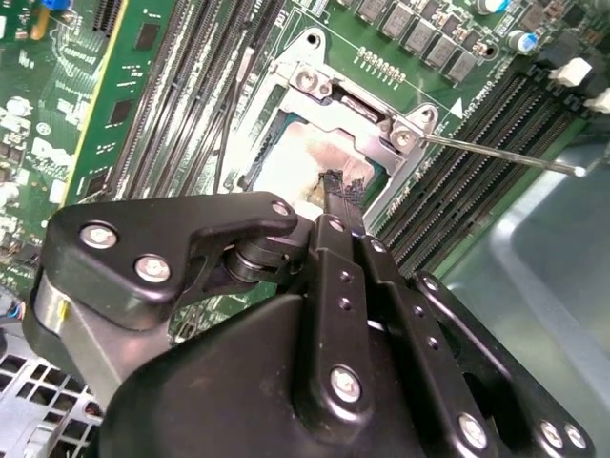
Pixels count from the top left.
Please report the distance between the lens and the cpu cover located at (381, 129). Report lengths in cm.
15.8 cm, roughly.
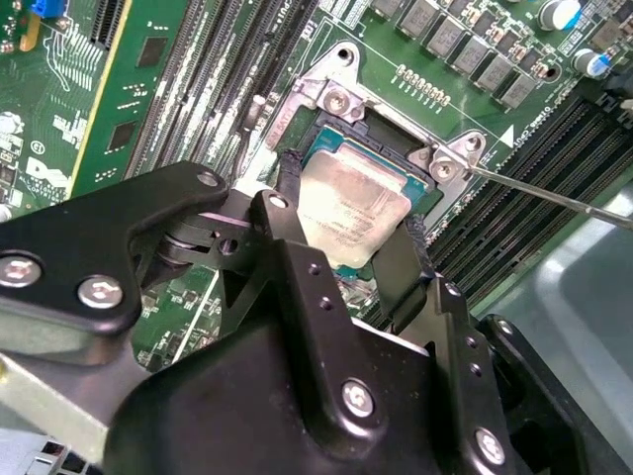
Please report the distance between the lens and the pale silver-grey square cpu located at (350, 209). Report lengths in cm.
14.6 cm, roughly.
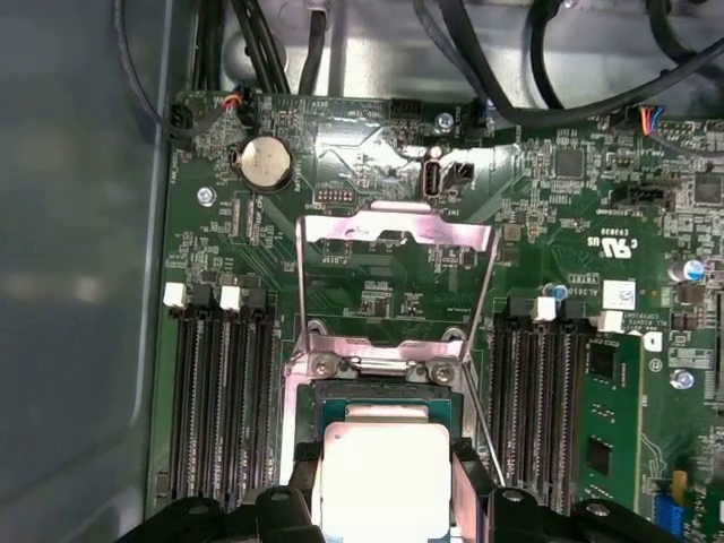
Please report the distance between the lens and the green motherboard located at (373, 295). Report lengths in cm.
18.0 cm, roughly.
